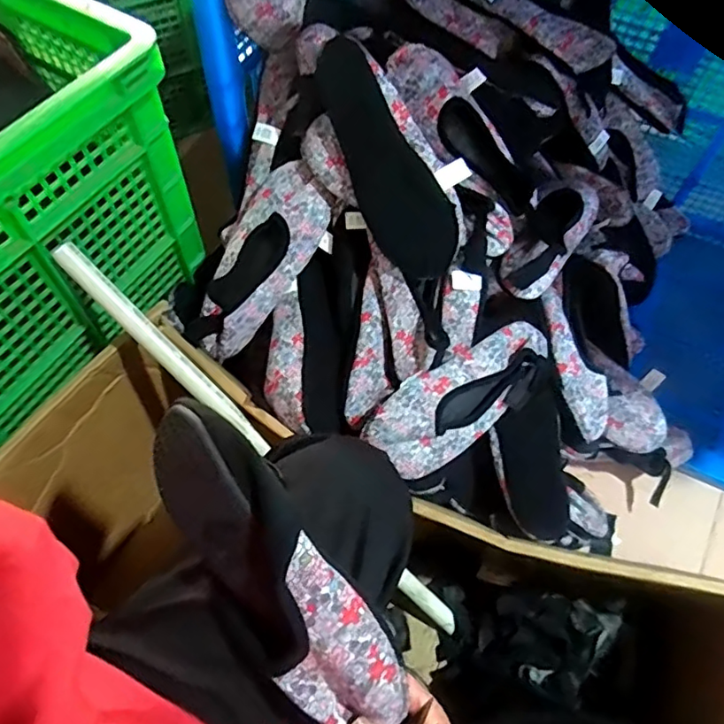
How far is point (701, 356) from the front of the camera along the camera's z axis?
1007 mm

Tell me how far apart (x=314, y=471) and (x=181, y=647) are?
0.15 m

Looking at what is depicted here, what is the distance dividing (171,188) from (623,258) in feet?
1.92

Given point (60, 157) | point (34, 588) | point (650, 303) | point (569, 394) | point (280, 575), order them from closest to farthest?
point (34, 588), point (280, 575), point (60, 157), point (569, 394), point (650, 303)

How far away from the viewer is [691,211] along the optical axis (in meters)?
1.13

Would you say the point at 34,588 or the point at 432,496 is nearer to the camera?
the point at 34,588

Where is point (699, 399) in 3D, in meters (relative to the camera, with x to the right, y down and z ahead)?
(0.559, 0.062, 0.958)

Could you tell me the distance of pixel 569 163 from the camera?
958mm

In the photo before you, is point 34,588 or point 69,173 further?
point 69,173

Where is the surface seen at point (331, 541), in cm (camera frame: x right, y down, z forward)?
(-2.2, 13.0, 42.1)

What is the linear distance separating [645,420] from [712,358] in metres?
0.33

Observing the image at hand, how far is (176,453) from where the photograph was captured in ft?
1.12

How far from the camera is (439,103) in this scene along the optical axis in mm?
657

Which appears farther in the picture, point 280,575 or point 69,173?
point 69,173

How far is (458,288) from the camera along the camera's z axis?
0.66 metres

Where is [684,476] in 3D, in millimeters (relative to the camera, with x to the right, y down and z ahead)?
(507, 180, 909)

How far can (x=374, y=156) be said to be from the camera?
0.63 metres

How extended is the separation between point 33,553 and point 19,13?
2.221ft

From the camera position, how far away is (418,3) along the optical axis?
772 millimetres

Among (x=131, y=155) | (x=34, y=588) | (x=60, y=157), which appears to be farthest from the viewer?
(x=131, y=155)

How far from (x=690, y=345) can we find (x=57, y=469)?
1001 millimetres

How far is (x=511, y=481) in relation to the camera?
65.8cm

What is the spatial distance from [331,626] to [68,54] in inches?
25.81
